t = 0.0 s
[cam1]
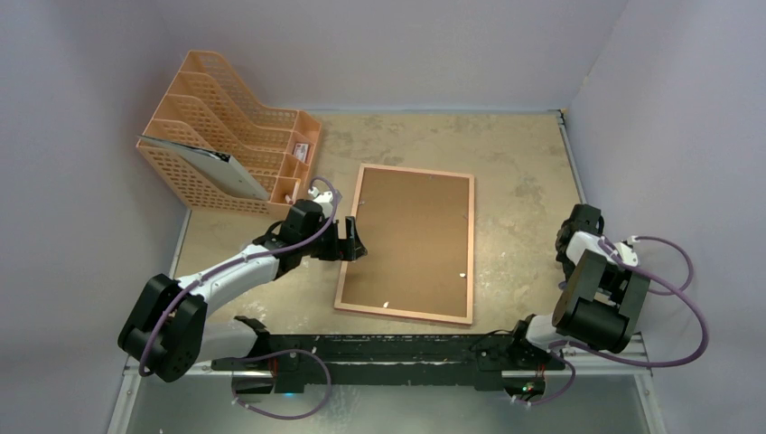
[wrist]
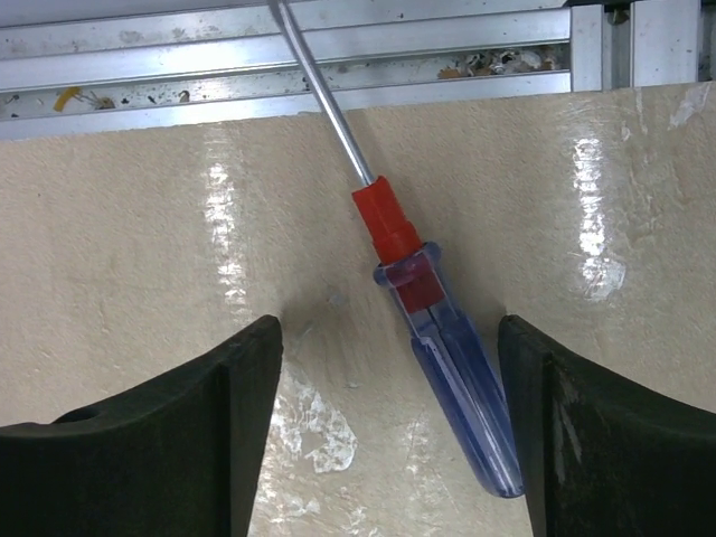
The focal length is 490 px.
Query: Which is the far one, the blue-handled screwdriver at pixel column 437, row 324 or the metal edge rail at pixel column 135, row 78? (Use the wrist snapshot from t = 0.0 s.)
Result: The metal edge rail.
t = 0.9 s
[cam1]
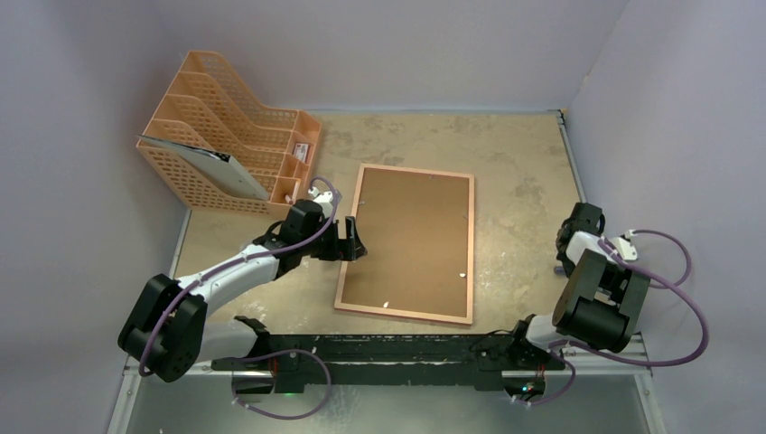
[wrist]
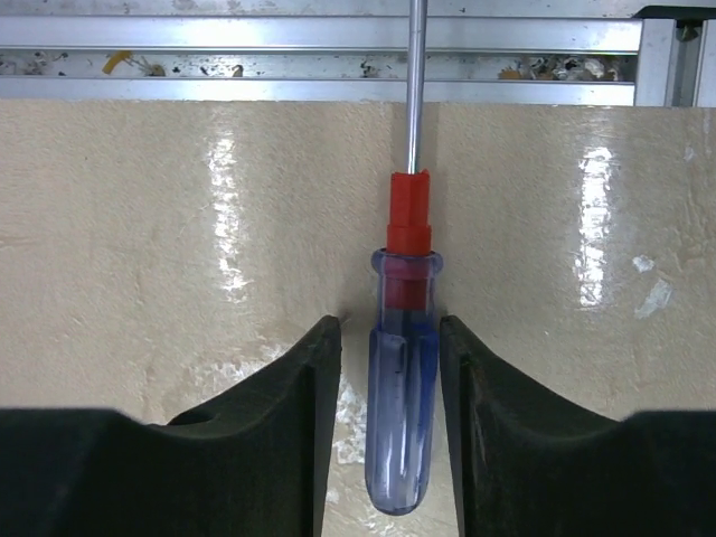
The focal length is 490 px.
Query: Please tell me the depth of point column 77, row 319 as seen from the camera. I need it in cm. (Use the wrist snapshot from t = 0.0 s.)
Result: Approximately 16.8 centimetres.
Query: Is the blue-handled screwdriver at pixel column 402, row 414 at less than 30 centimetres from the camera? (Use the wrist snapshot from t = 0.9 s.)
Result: Yes.
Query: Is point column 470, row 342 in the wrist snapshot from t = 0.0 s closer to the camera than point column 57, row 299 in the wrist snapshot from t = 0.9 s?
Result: Yes.
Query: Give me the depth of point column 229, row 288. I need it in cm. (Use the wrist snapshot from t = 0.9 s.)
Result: Approximately 16.0 centimetres.
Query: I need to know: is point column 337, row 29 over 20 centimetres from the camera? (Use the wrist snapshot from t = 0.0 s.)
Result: No.
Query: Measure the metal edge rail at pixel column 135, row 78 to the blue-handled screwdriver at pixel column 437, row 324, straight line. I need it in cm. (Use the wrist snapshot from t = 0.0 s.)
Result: Approximately 13.2 centimetres.
